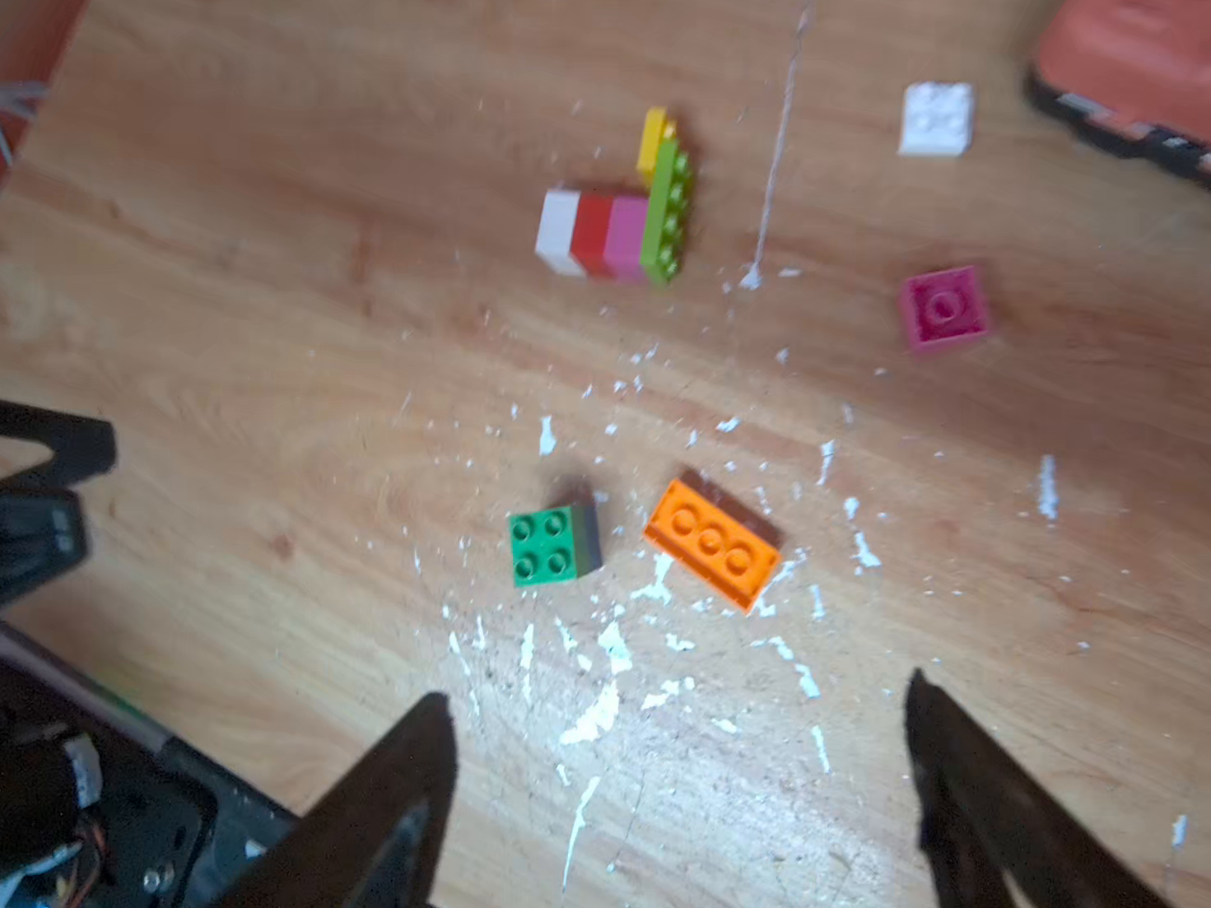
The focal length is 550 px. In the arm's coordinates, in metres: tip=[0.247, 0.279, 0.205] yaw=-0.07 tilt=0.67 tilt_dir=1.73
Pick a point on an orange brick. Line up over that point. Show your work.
Orange brick: pixel (711, 542)
Going straight down, the gripper lands at: (751, 587)
Error right in the picture ≈ -0.019 m
Error up in the picture ≈ 0.021 m
Picture right, in the arm's axes = (cos(yaw), sin(yaw)) = (cos(-0.07), sin(-0.07)) = (0.998, -0.070)
Picture up, in the arm's axes = (-sin(yaw), cos(yaw)) = (0.070, 0.998)
Move = error right · picture right + error up · picture up = -0.019 · (0.998, -0.070) + 0.021 · (0.070, 0.998) = (-0.017, 0.022) m
Goal = tip + move = (0.247, 0.279) + (-0.017, 0.022) = (0.230, 0.301) m
Length of the move = √((-0.017)² + 0.022²) = 0.028 m
Lined up to begin with (within 0.02 m)? 0.028 ≥ 0.02, so no
